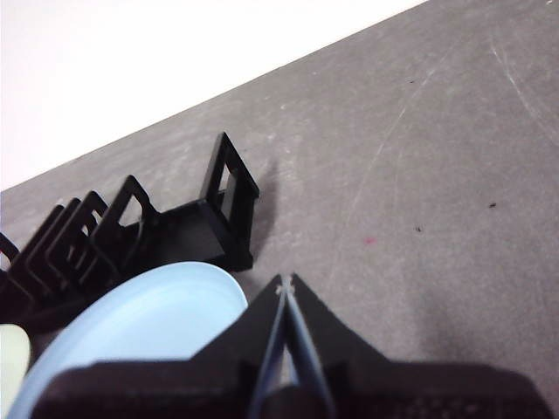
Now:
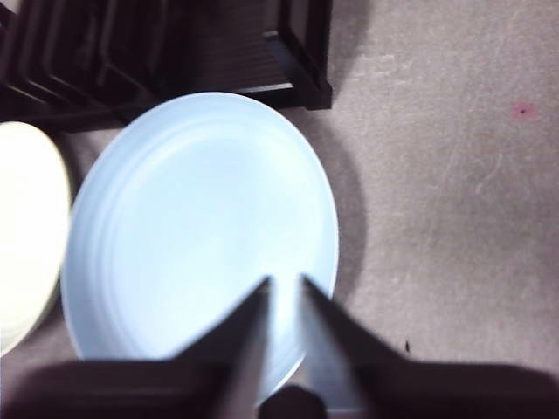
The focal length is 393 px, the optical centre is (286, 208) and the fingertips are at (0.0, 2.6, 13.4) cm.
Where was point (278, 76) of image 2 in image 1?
[214, 250]
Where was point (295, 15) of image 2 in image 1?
[224, 205]
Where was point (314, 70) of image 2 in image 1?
[236, 237]
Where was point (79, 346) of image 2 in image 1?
out of view
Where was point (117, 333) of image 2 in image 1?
out of view
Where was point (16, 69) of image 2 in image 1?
[23, 262]
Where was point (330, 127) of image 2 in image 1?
[251, 277]
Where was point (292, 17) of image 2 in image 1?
[222, 206]
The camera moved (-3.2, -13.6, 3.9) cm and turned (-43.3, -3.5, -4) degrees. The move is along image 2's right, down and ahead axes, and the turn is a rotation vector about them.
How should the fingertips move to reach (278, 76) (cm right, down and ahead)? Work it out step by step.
Match in image 1: (214, 250)
Lens distortion: small
With the camera's turn undone = (214, 250) rotated by (43.3, 3.5, 4) degrees = (234, -95)
Disparity in y = -95 − 76 = -171 px
Pixels from centre = -95 − 208 = -303 px
Depth = (focal length × move down − pixels from centre × move ahead) ÷ disparity = (393 × (-13.6) − (-303) × 3.9) ÷ (-171) = (-5344.8 − (-1181.7)) ÷ (-171) = -4163.1 ÷ (-171) = 24.3 cm
Right of the camera = (x − centre x) × depth ÷ focal length = (278 − 286) × 24.3 ÷ 393 = -0.5 cm
Down from the camera = (y − centre y) × depth ÷ focal length = (76 − 208) × 24.3 ÷ 393 = -8.2 cm
From the fingertips = (right, down, depth) − fingertips = (-0.5, -8.2, 24.3) − (0.0, 2.6, 13.4) = (-0.5, -10.8, 10.9) cm
Would the fingertips close on that exact spot? no
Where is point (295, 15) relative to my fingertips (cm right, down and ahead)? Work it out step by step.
Match in image 1: (224, 205)
Lens distortion: small
With the camera's turn undone = (224, 205) rotated by (43.3, 3.5, 4) degrees = (245, -172)
Disparity in y = -172 − 15 = -187 px
Pixels from centre = -172 − 208 = -380 px
Depth = (focal length × move down − pixels from centre × move ahead) ÷ disparity = (393 × (-13.6) − (-380) × 3.9) ÷ (-187) = (-5344.8 − (-1482)) ÷ (-187) = -3862.8 ÷ (-187) = 20.7 cm
Right of the camera = (x − centre x) × depth ÷ focal length = (295 − 286) × 20.7 ÷ 393 = 0.5 cm
Down from the camera = (y − centre y) × depth ÷ focal length = (15 − 208) × 20.7 ÷ 393 = -10.2 cm
From the fingertips = (right, down, depth) − fingertips = (0.5, -10.2, 20.7) − (0.0, 2.6, 13.4) = (0.5, -12.8, 7.3) cm
Would the fingertips close on that exact spot? no
